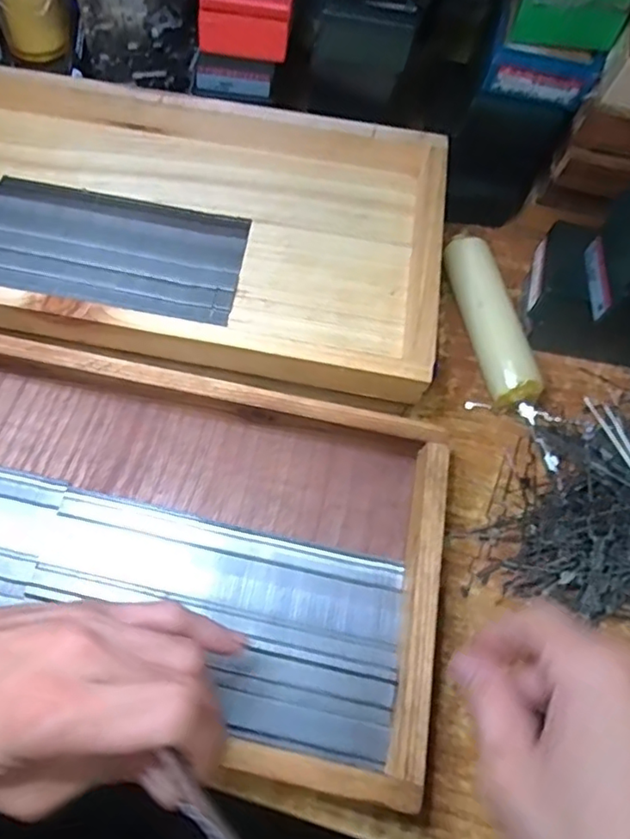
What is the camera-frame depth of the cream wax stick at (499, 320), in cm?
40.6
